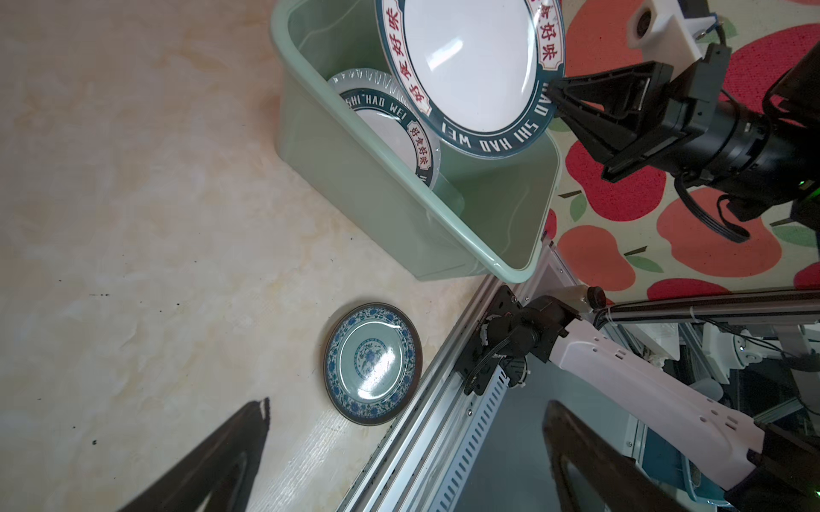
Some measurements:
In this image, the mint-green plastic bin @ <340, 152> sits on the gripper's left.
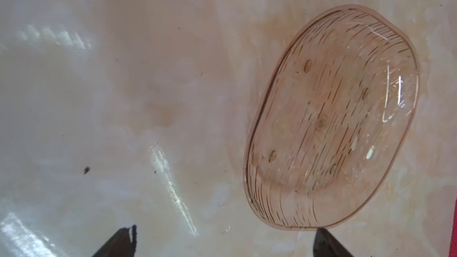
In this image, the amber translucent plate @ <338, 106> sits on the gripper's right.
